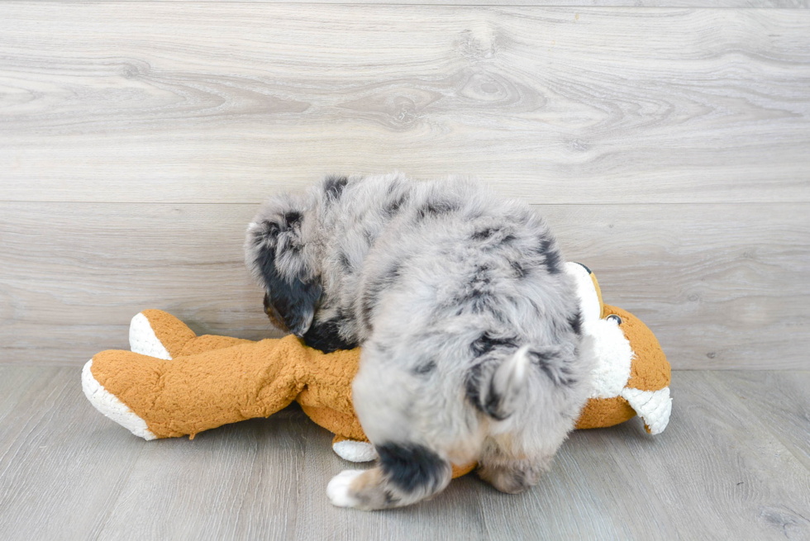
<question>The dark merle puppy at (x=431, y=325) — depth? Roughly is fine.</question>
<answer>That's 65 centimeters.</answer>
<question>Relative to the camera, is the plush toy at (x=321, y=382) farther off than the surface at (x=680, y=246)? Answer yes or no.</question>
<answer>no</answer>
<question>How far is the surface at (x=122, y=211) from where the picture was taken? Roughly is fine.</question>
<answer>I'd say 89 centimeters.</answer>
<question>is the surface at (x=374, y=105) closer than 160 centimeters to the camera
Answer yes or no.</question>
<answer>yes</answer>
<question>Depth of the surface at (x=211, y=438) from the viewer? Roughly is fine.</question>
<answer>Roughly 81 centimeters from the viewpoint.</answer>
